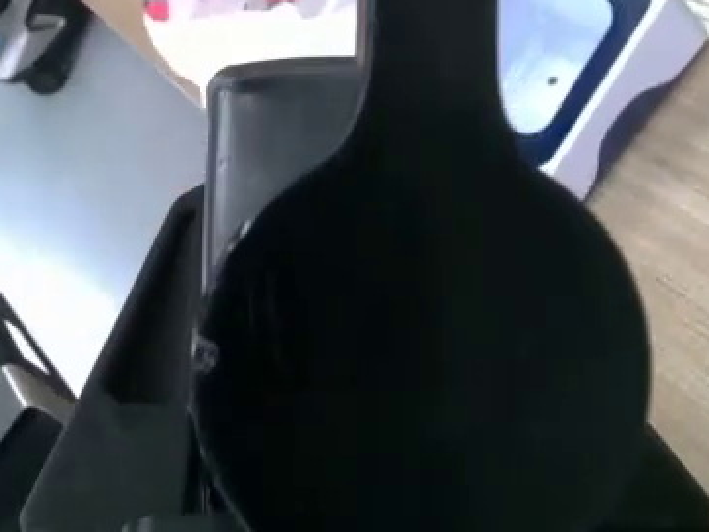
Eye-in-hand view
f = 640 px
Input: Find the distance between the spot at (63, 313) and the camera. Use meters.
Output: 1.907 m
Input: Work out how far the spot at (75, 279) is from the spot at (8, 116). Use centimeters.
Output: 93.7 cm
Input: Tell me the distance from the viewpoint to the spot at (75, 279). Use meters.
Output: 1.902 m
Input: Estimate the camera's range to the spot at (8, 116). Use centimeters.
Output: 236.4 cm
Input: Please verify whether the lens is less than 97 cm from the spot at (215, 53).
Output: Yep
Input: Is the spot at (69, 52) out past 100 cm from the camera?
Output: Yep
